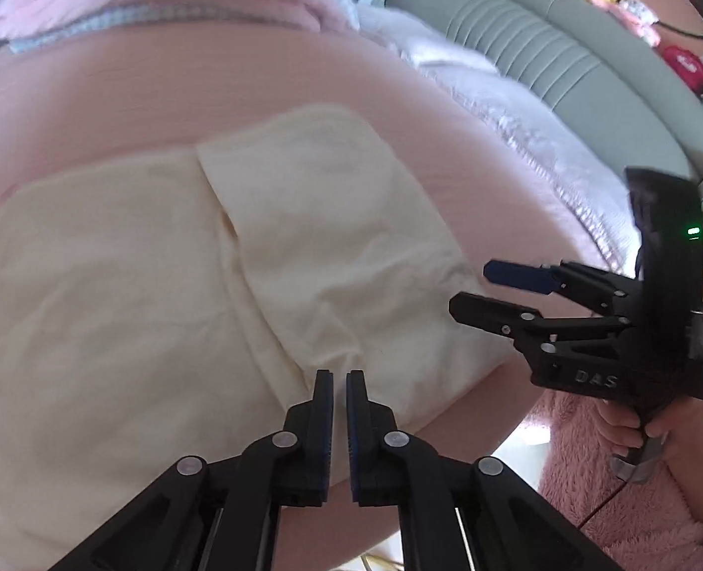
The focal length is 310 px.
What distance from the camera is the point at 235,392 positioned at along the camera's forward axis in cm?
10.1

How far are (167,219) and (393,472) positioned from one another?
0.140 m

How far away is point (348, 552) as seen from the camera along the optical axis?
0.083m

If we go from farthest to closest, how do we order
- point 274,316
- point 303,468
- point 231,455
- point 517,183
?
point 517,183 → point 274,316 → point 231,455 → point 303,468

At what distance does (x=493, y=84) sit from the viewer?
22.94 inches

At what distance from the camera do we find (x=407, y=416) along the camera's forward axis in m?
0.124

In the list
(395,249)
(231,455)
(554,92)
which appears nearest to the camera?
(231,455)

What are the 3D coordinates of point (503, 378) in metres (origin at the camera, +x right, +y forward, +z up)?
(0.088, 0.155, -0.052)

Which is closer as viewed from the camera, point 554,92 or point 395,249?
point 395,249

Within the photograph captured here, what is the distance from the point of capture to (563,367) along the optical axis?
112mm

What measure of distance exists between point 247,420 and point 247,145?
6.32 inches

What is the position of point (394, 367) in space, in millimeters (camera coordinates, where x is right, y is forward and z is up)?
(20, 134, -37)

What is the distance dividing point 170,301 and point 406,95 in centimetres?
37.8

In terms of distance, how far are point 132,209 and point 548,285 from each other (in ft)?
0.760

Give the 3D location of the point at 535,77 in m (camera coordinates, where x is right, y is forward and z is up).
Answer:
(0.614, 0.707, 0.693)

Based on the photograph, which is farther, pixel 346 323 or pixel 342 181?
pixel 342 181

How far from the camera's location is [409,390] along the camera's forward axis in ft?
0.427

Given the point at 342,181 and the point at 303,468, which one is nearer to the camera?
the point at 303,468

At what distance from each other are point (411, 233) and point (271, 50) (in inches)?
12.99

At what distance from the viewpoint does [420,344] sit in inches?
5.76

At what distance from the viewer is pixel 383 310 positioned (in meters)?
0.147

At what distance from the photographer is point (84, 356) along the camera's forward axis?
8.2cm

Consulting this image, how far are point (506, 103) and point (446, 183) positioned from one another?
527 millimetres
